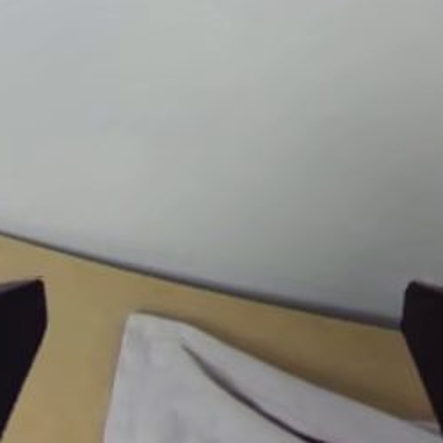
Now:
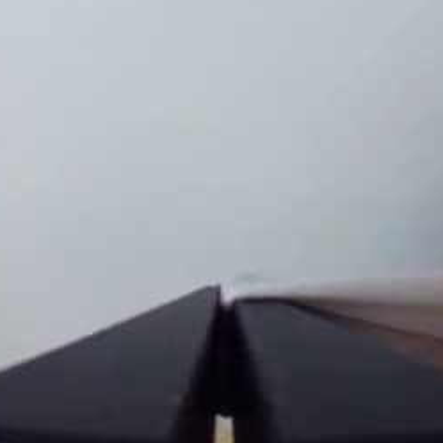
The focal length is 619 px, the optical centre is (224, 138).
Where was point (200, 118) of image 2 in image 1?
out of view
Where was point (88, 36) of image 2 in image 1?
out of view
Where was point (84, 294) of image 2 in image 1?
out of view
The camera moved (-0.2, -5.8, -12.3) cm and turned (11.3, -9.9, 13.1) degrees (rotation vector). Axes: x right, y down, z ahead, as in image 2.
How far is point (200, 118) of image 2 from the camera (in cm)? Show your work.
Match in image 1: out of view, so can't triangulate
Depth ~ 43.9 cm
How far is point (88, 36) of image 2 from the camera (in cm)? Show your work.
Match in image 1: out of view, so can't triangulate
Depth ~ 42.7 cm
